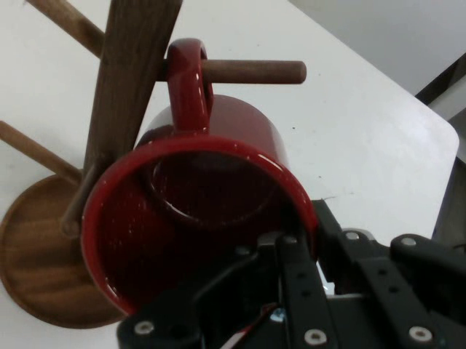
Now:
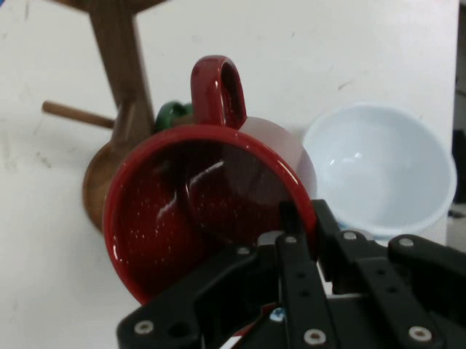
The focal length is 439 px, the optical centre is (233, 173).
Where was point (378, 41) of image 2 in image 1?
[379, 161]
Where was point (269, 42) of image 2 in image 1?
[273, 122]
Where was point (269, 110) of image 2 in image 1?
hidden
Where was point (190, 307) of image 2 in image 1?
on the gripper
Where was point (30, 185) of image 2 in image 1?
out of view
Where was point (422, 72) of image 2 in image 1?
[412, 209]
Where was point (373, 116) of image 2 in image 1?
hidden
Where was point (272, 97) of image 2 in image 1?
hidden
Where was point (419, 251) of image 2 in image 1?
on the gripper
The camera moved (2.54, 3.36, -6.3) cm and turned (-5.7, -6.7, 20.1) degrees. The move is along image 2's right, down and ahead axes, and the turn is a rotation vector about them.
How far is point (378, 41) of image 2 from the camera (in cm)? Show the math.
In image 1: (379, 161)
Lens distortion: small
Without the rotation = (379, 161) rotated by (5.7, 6.7, -20.1) degrees = (418, 54)
Parallax in x = 418 - 378 = 40 px
Pixels from centre = 418 - 233 = 185 px
Depth = (focal length * move right - pixels from centre * move ahead) / parallax = (439 * 2.54 - 185 * (-6.3)) / 40 = (1115.06 - (-1165.5)) / 40 = 2280.56 / 40 = 57.0 cm
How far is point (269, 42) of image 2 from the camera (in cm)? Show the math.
In image 1: (273, 122)
Lens distortion: small
Without the rotation = (273, 122) rotated by (5.7, 6.7, -20.1) degrees = (297, 57)
Parallax in x = 297 - 269 = 28 px
Pixels from centre = 297 - 233 = 64 px
Depth = (focal length * move right - pixels from centre * move ahead) / parallax = (439 * 2.54 - 64 * (-6.3)) / 28 = (1115.06 - (-403.2)) / 28 = 1518.26 / 28 = 54.2 cm
